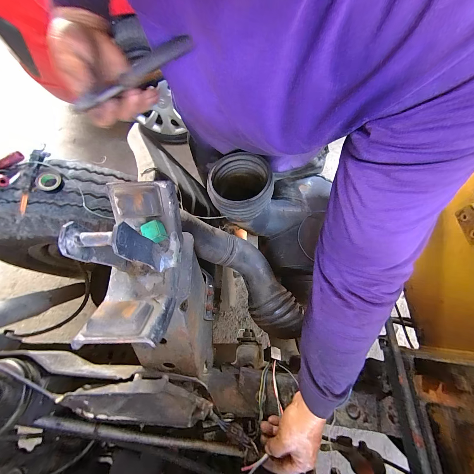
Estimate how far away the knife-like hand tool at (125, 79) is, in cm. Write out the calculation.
Edges: (76, 112), (191, 39)
Physical size across the line of sight: about 16.5 cm
Size in pixels = sqrt((191 - 76)^2 + (112 - 39)^2) = 136 px
Focal length: about 220 px
Distance from the camera = focal length * physical size / size in pixels = 220 * 16.5 / 136 = 26.7 cm
